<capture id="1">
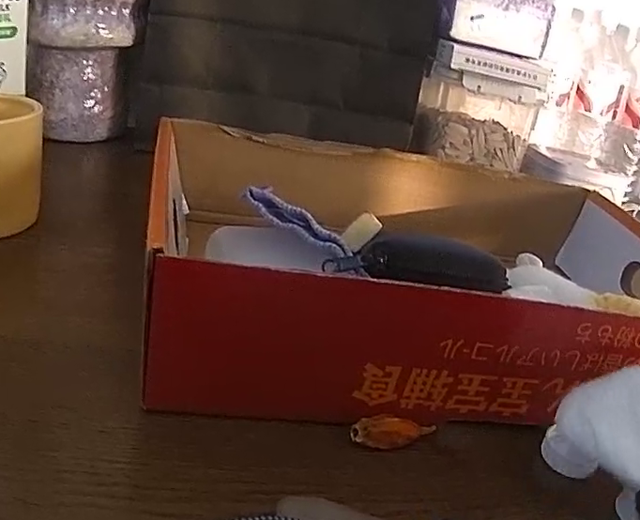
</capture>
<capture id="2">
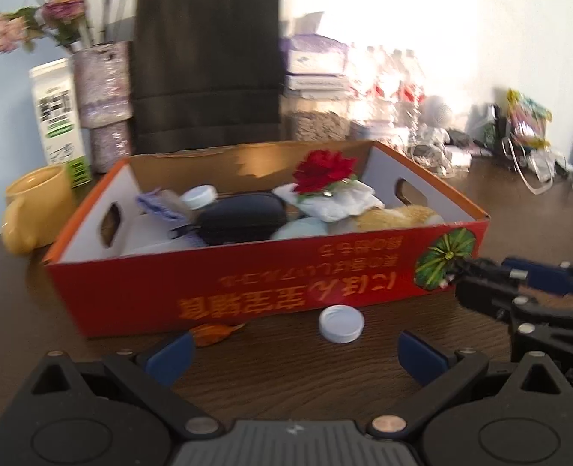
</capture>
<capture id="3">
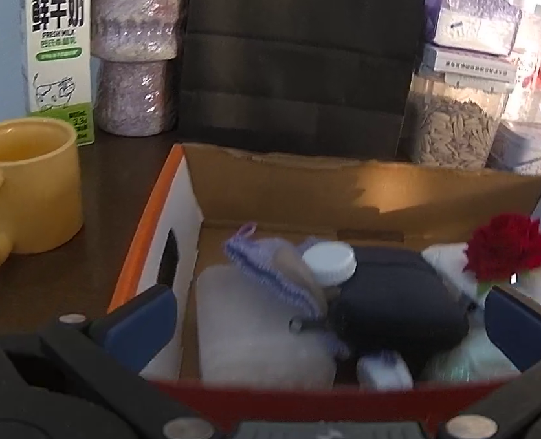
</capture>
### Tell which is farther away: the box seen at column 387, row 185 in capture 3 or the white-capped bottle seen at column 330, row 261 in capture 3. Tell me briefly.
I'd go with the box.

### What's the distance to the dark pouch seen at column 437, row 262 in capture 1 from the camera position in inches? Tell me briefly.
The depth is 12.9 in.

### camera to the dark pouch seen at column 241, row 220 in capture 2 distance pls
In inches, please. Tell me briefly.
9.2 in or so.

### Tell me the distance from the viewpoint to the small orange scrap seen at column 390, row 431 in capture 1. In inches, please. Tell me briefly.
Estimated at 11.2 in.

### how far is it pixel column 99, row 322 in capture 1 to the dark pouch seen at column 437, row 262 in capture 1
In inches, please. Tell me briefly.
Best guess: 6.6 in.

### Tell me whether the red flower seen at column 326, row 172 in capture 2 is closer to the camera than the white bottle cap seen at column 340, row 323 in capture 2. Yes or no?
No

